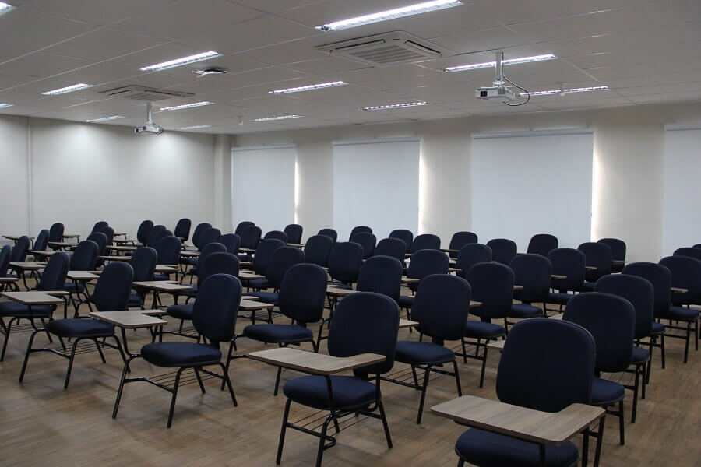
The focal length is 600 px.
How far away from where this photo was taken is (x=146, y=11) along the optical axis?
518 cm

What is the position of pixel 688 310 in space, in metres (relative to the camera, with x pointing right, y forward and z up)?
(3.64, 6.48, -0.83)

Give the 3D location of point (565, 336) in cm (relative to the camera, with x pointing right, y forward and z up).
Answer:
(111, 310, -53)

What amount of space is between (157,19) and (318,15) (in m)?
1.49

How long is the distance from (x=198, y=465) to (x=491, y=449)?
75.8 inches

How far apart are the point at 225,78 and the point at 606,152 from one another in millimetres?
6564

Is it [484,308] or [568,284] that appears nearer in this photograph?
[484,308]

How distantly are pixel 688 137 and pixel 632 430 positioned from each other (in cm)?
671

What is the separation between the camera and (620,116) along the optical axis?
33.6 feet

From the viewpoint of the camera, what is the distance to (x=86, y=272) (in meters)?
6.98

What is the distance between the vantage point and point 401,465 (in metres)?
3.85

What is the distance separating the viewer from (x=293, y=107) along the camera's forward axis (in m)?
10.7

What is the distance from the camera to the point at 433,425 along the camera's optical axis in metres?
4.55

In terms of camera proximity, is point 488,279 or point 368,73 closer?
point 488,279

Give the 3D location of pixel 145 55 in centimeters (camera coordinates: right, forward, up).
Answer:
(-233, 683, 202)

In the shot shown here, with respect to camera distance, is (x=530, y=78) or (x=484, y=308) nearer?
(x=484, y=308)

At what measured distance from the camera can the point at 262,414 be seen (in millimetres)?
4734

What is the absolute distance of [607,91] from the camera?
8.60 m

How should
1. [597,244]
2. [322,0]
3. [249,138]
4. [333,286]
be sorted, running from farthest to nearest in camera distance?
[249,138], [597,244], [333,286], [322,0]

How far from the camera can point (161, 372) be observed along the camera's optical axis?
5750mm

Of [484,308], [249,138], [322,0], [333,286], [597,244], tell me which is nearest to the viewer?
[322,0]

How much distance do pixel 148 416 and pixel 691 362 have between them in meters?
5.56

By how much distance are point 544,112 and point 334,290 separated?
653 centimetres
